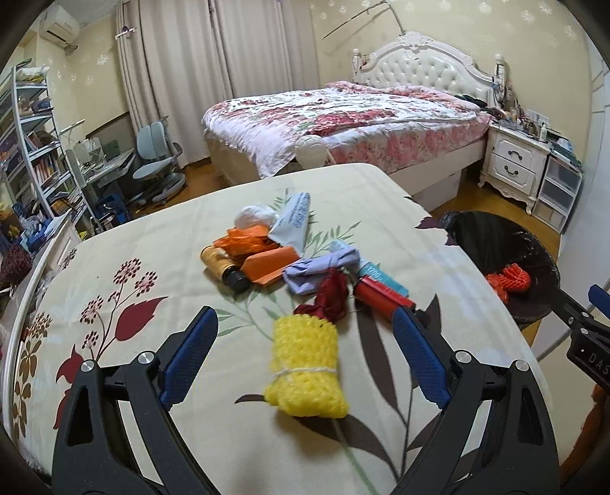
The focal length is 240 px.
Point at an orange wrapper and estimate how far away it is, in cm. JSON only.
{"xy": [267, 262], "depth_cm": 23.4}
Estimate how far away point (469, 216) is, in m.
0.393
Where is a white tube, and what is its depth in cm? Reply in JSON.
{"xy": [291, 221], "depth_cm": 27.2}
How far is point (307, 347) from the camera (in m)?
0.133
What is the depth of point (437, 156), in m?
1.022
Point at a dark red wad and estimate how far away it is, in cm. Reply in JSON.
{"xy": [329, 296], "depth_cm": 18.5}
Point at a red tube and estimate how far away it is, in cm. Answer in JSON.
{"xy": [381, 296], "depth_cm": 18.3}
